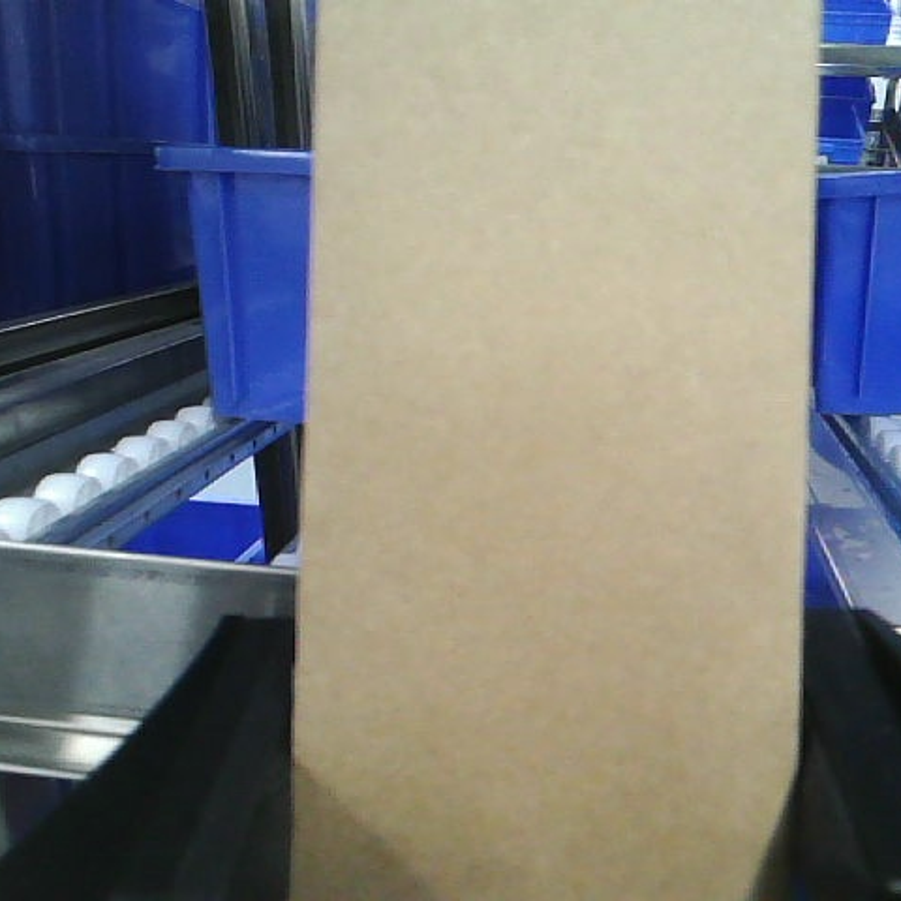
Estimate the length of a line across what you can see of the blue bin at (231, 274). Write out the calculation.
Physical size ≈ 16.9 cm
Edge pixels: (229, 416), (234, 149)
Apparent size = √((234 - 229)² + (416 - 149)²) = 267 px
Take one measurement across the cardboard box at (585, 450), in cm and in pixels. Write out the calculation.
Physical size ≈ 4.8 cm
Edge pixels: (305, 442), (806, 458)
Apparent size = √((806 - 305)² + (458 - 442)²) = 501 px
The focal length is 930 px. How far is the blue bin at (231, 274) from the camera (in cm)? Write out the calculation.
Distance from the camera = focal length × physical size / apparent size = 930 × 16.9 / 267 = 58.9 cm
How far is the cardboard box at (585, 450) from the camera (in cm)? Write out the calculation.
Distance from the camera = focal length × physical size / apparent size = 930 × 4.8 / 501 = 8.9 cm
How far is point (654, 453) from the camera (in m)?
0.088
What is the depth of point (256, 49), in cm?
99.5
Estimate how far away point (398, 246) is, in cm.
8.8
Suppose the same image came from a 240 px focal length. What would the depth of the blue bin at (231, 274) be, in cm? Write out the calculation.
Distance from the camera = focal length × physical size / apparent size = 240 × 16.9 / 267 = 15.2 cm
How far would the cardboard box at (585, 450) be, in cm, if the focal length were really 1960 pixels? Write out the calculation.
Distance from the camera = focal length × physical size / apparent size = 1960 × 4.8 / 501 = 18.8 cm
